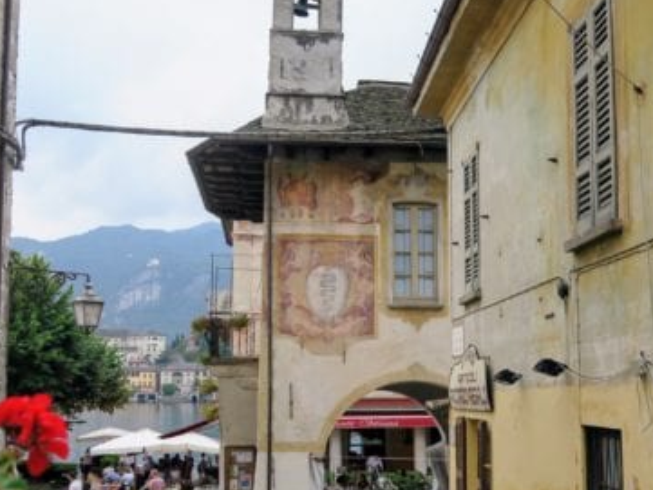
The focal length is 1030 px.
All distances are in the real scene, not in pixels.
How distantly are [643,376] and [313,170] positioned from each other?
14020 mm

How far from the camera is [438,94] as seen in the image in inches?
591

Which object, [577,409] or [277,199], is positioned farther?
[277,199]

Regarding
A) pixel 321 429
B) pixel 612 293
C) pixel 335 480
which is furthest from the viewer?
pixel 335 480

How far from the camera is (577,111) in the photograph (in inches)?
346

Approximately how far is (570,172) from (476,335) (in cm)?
450

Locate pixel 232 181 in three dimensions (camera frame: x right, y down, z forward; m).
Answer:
(-2.03, -1.37, 22.57)

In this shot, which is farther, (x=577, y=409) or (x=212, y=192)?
(x=212, y=192)

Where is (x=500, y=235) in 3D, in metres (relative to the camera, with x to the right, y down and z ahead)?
(2.00, -0.10, 11.74)

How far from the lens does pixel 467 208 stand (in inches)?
548

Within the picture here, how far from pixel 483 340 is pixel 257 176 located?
10198 mm

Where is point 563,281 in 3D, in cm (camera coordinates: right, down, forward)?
(212, 33, 911)

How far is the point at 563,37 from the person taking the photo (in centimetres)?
942

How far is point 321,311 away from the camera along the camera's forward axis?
2030 cm

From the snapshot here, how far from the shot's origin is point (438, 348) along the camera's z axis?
20374mm

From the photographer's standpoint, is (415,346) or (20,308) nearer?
(415,346)

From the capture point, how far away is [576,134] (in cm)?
882

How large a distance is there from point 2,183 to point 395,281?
379 inches

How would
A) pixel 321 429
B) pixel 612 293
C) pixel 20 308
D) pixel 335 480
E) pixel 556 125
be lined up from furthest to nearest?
1. pixel 20 308
2. pixel 335 480
3. pixel 321 429
4. pixel 556 125
5. pixel 612 293

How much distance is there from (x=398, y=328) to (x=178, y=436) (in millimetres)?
13712

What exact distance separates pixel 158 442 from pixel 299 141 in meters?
14.2

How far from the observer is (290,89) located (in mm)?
21815

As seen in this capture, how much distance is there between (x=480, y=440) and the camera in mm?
13431
